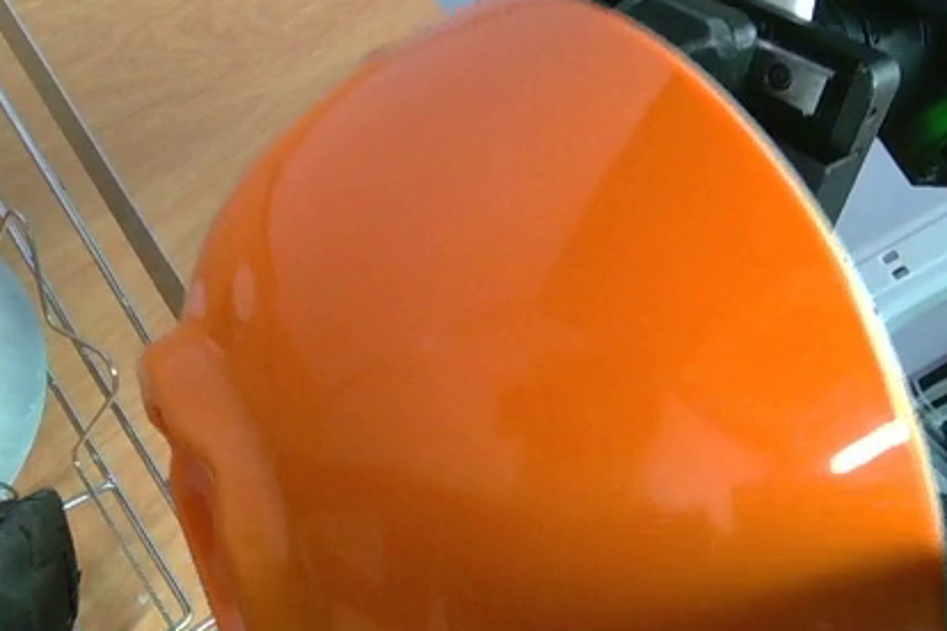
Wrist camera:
* **fingertip line-up move for the round ceramic orange-and-white bowl at pixel column 561, row 428:** right: 0.01 m and up: 0.02 m
* **the round ceramic orange-and-white bowl at pixel column 561, row 428 z distance from camera:** 0.08 m
